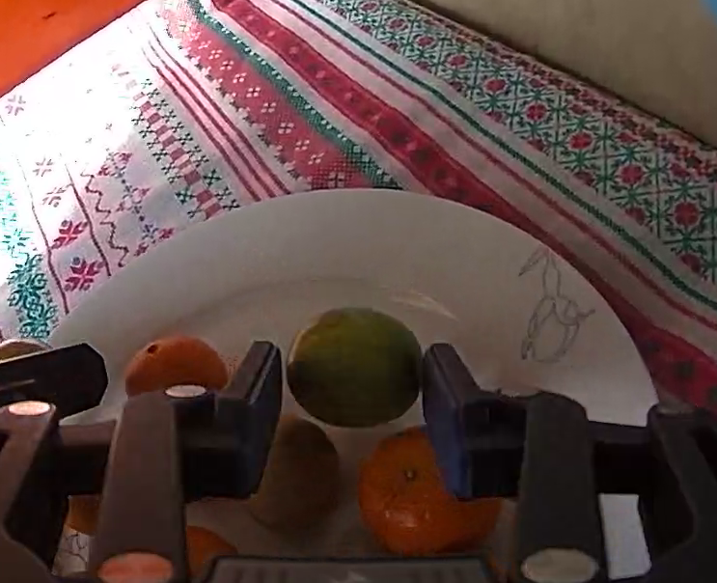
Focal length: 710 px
Give the depth of the plate at pixel <455, 238> relative to the camera. Round it. Write numbers in words. Write "skip" for anything that's not in the picture. -> eight inches
how far the spot at pixel <355, 40> from the spot at pixel <343, 351>
Round it. Write numbers in words. -> eight inches
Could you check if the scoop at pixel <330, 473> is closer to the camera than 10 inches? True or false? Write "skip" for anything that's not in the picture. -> skip
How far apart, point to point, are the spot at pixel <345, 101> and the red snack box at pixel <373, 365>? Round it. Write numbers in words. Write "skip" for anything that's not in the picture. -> skip
